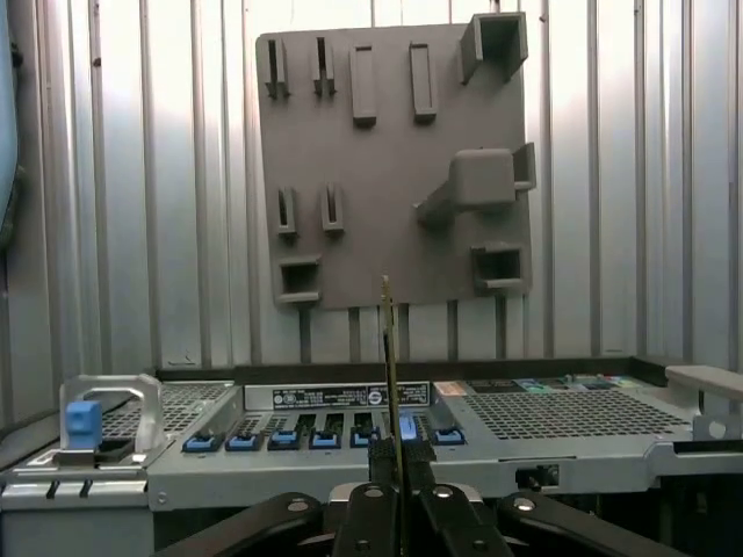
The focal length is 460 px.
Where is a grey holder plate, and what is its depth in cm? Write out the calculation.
Location: (369, 110)
Edges: (390, 28), (408, 302)
Size in pixels = sqrt((408 - 390)**2 + (302 - 28)**2) = 275 px
Actual size ~ 21.6 cm
Distance = focal length * actual size / size in pixels = 460 * 21.6 / 275 = 36.1 cm
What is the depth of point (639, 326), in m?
0.38
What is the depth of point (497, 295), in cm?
37.2
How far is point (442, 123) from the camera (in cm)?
36.1
